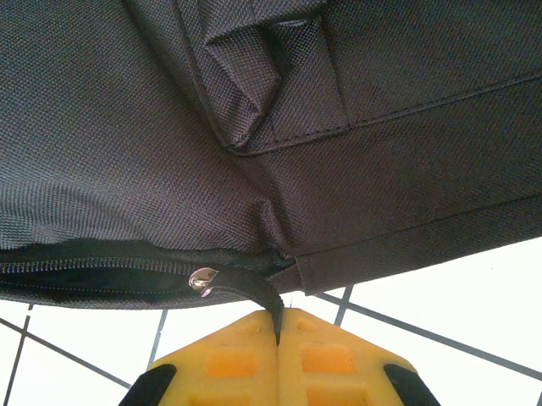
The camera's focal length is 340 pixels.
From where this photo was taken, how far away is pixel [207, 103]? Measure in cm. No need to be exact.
11 centimetres.

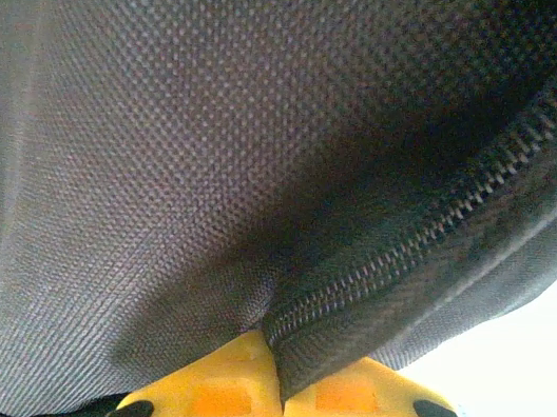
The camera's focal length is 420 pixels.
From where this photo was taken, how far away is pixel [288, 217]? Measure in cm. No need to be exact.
8 centimetres.

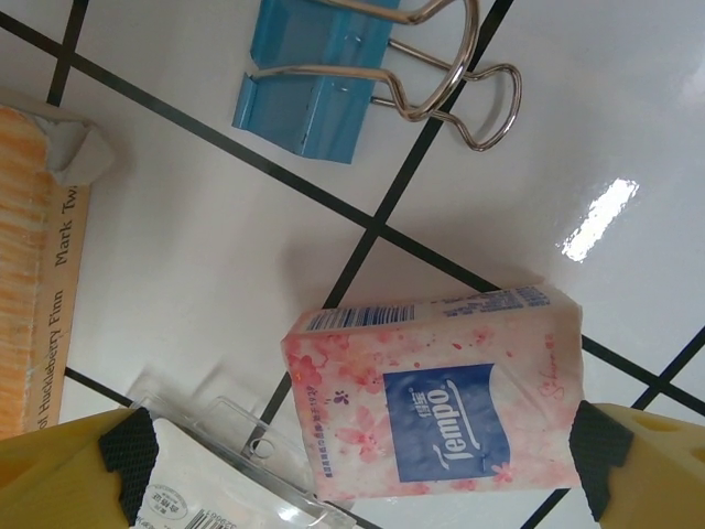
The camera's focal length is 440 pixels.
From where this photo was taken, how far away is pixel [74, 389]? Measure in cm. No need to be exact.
15 centimetres.

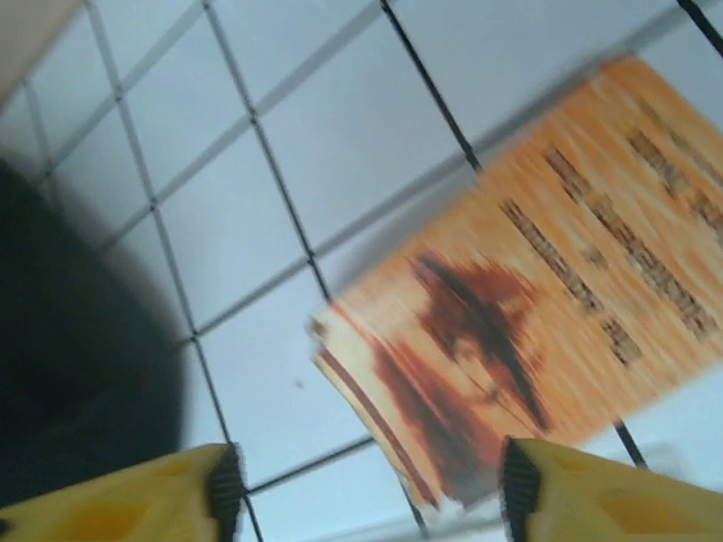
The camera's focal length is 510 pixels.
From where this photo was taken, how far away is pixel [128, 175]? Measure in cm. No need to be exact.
36 centimetres.

